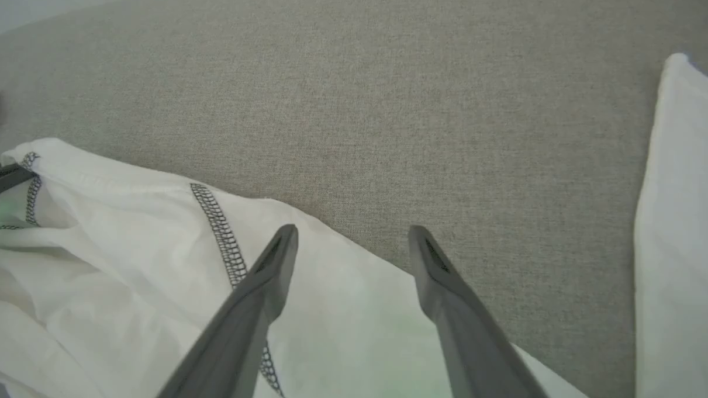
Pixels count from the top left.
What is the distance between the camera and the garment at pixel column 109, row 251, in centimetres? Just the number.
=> 15.2
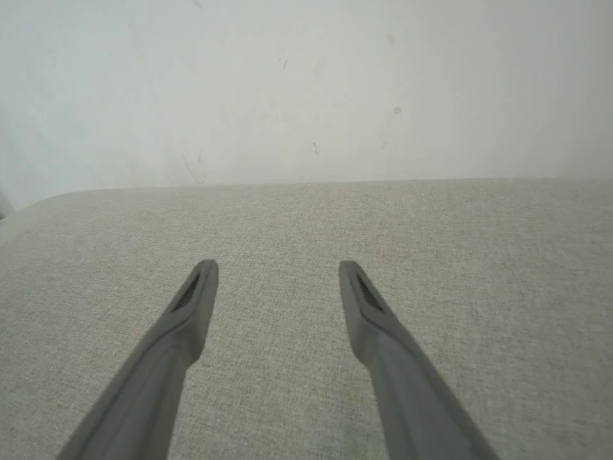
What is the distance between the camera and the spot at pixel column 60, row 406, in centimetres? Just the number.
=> 16.7
